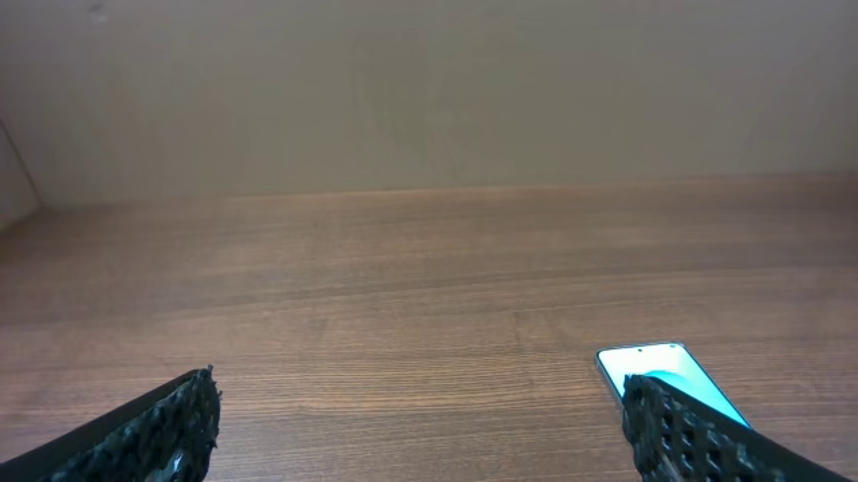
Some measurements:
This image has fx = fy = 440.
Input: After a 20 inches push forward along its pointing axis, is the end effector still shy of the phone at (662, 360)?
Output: No
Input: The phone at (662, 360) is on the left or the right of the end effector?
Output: right
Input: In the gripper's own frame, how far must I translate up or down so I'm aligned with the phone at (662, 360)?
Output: Down 5.7 inches
